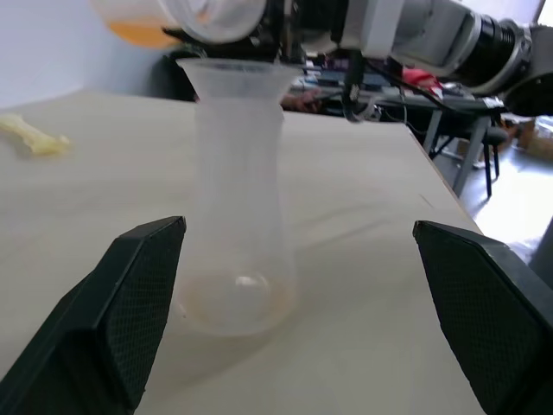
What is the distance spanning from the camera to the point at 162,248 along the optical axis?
0.081m

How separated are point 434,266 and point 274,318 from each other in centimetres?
13.1

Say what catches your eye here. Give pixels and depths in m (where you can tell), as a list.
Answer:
- bottle (238, 233)
- pale yellow stick (30, 135): 0.453 m

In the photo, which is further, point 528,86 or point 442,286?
point 528,86

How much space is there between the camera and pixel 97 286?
62 mm

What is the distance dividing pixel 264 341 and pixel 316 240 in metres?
0.109

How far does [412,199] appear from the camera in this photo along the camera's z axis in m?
0.379

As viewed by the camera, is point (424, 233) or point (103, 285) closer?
point (103, 285)

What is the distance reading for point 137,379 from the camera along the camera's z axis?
0.067m

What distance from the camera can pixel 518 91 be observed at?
0.288 meters

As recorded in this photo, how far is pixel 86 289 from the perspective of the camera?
61 millimetres

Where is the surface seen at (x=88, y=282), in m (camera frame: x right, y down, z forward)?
(-0.035, 0.013, 0.063)

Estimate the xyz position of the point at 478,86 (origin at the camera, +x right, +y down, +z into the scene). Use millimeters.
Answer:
(175, -106, 291)

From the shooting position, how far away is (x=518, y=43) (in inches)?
10.60

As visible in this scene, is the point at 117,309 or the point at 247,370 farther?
the point at 247,370

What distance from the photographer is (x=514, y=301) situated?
6.2 cm
